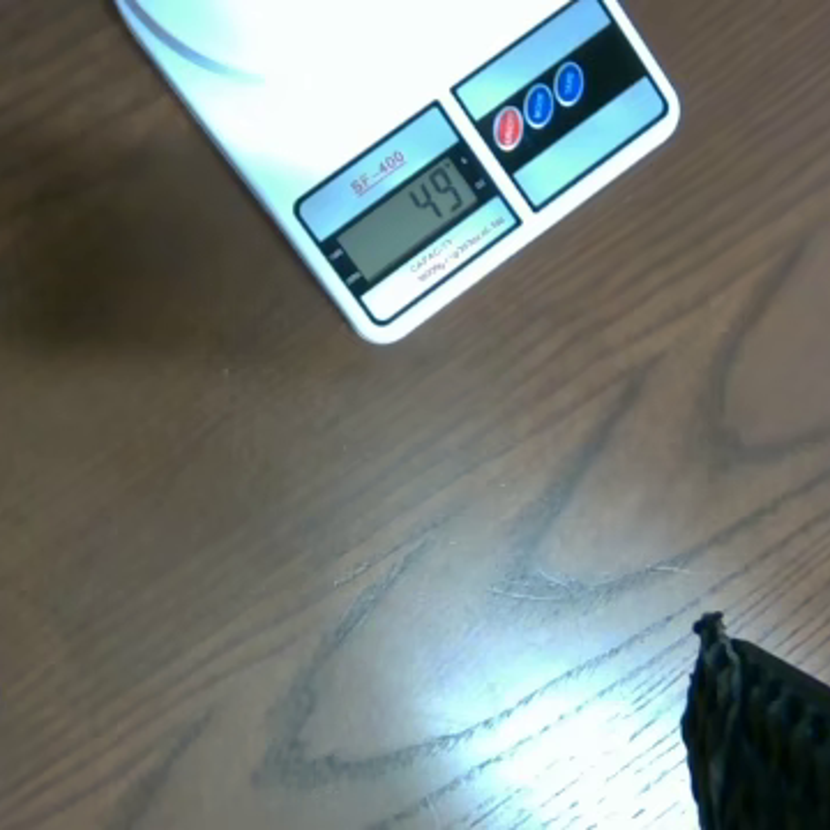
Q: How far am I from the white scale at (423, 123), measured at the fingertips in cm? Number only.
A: 22.8
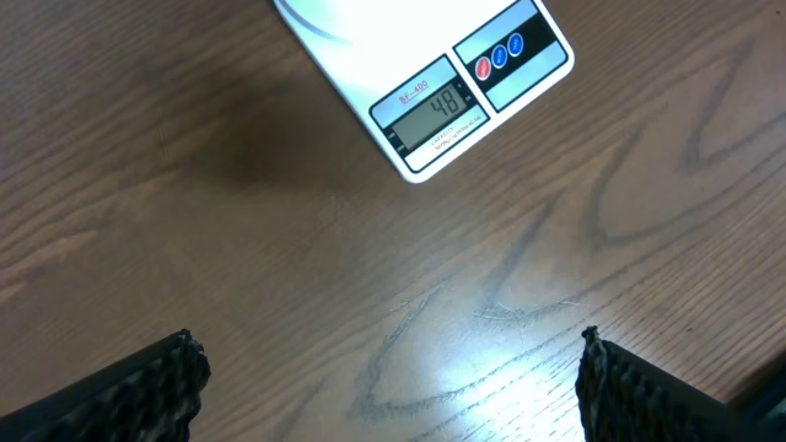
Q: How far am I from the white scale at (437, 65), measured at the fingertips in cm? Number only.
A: 22.8
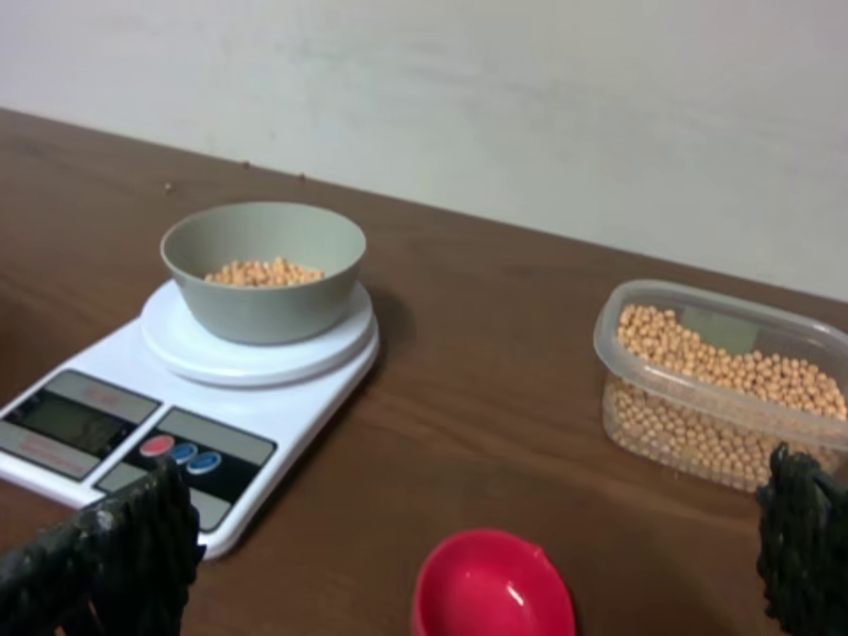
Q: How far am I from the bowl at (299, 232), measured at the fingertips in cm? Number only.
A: 33.7
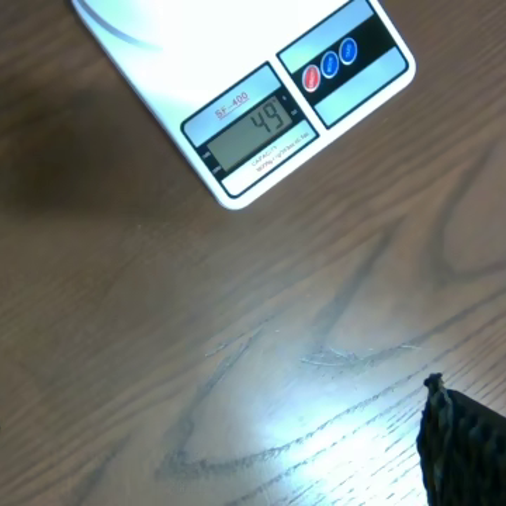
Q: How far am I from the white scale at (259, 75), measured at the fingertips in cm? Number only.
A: 22.8
